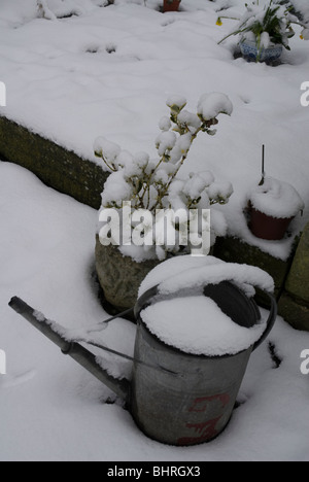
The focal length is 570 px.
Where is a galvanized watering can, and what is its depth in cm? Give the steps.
Pixel: (172, 372)
Endpoints: (9, 304), (242, 378)
Apparent size = √((242 − 9)² + (378 − 304)²) = 244 px
Actual size ≈ 50.9 cm
Depth = focal length × actual size / apparent size = 570 × 50.9 / 244 = 118.9 cm
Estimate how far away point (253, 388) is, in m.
1.40
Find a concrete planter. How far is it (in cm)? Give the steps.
Pixel: (119, 276)
Endpoints: (98, 236), (133, 306)
Apparent size = √((133 − 98)² + (306 − 236)²) = 78 px
Actual size ≈ 20.1 cm
Depth = focal length × actual size / apparent size = 570 × 20.1 / 78 = 146.9 cm
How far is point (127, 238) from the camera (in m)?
1.41
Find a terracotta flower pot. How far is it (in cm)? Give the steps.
Pixel: (268, 226)
Endpoints: (249, 220), (285, 231)
Apparent size = √((285 − 249)² + (231 − 220)²) = 38 px
Actual size ≈ 9.6 cm
Depth = focal length × actual size / apparent size = 570 × 9.6 / 38 = 144.0 cm
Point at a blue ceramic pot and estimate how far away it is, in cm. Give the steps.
Pixel: (264, 53)
Endpoints: (240, 49), (280, 55)
Apparent size = √((280 − 240)² + (55 − 49)²) = 40 px
Actual size ≈ 16.2 cm
Depth = focal length × actual size / apparent size = 570 × 16.2 / 40 = 230.8 cm
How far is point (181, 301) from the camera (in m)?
1.15
